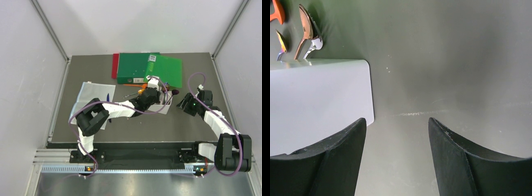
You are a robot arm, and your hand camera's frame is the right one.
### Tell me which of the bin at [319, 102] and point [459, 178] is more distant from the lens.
The bin at [319, 102] is the more distant one.

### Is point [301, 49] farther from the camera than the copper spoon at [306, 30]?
yes

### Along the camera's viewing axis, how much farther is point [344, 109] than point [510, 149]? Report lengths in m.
It's 0.031 metres farther away.

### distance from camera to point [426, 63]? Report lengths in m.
I'd say 0.168 metres.

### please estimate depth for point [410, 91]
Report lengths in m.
I'd say 0.188 metres.

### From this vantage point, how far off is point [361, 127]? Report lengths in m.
0.129 metres from the camera.

